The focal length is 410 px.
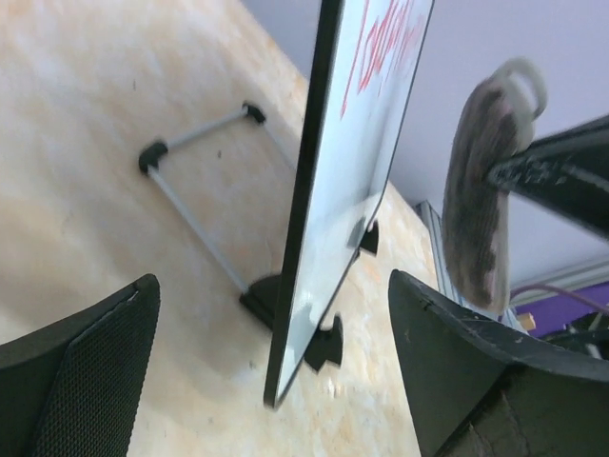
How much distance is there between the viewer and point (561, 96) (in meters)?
0.569

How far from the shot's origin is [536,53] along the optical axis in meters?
0.533

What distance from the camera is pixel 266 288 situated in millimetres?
265

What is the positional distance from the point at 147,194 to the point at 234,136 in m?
0.117

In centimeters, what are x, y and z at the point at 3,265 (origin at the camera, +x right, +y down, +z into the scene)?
(-11.9, 1.4, 15.2)

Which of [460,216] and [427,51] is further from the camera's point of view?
[427,51]

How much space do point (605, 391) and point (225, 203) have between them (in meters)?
0.247

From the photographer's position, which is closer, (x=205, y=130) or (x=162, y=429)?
(x=162, y=429)

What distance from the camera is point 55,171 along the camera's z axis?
18.6 centimetres

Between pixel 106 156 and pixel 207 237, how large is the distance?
0.246ft

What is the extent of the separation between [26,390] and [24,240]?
0.122 m

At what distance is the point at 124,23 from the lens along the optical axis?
0.888 ft

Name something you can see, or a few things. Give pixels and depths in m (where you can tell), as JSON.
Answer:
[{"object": "wire stand", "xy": [190, 219]}, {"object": "cloth", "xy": [478, 190], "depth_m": 0.238}]

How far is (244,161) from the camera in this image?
319 mm

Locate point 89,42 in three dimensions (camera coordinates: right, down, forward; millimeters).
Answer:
(-130, -113, 238)

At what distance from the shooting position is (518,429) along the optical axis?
72 millimetres

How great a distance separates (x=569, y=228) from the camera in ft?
2.384
